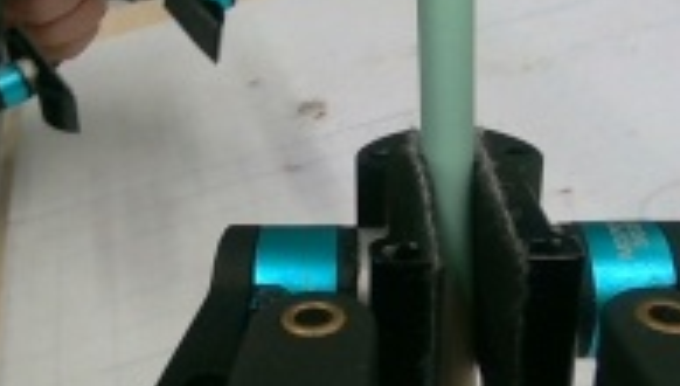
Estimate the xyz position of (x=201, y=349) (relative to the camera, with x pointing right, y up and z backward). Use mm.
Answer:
(-13, -15, -74)

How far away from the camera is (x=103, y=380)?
30.2 centimetres

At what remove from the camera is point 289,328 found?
6.8 cm

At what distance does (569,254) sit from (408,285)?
0.02m

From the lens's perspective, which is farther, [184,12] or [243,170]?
[243,170]

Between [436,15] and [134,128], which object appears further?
[134,128]

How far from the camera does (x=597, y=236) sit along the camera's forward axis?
0.257ft

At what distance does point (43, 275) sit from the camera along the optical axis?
1.175 feet

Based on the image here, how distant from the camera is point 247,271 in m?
0.08

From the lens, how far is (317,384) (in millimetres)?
61

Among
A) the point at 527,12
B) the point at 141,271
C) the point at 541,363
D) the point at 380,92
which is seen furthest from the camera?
the point at 527,12

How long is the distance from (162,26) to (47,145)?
0.497ft

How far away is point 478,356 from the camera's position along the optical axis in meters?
0.09

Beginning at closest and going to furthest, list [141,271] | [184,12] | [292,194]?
[184,12] → [141,271] → [292,194]

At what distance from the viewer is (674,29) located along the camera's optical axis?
450 mm

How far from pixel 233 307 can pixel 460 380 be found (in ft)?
0.11

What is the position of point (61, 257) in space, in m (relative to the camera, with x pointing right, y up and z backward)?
(-0.131, -0.030, -0.365)

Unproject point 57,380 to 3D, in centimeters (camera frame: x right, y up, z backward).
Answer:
(-11.1, -7.4, -30.6)

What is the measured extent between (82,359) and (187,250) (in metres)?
0.07

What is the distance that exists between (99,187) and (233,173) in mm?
72

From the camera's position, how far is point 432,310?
7.7 cm

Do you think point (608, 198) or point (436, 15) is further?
point (608, 198)

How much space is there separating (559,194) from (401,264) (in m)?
0.29
